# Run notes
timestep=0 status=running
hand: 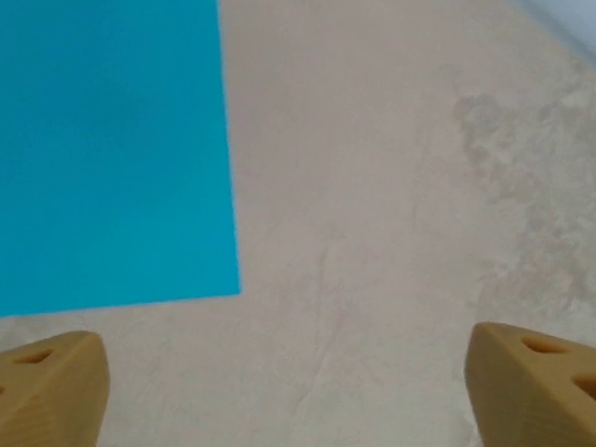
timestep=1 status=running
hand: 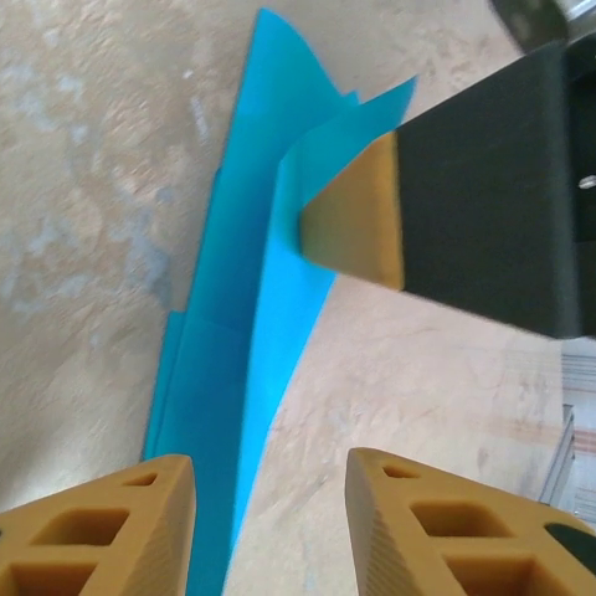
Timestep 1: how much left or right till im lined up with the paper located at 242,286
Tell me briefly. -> It comes to 0.7 centimeters to the left.
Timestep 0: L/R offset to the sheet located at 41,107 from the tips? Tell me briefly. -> Estimate: 10.8 centimeters to the left.
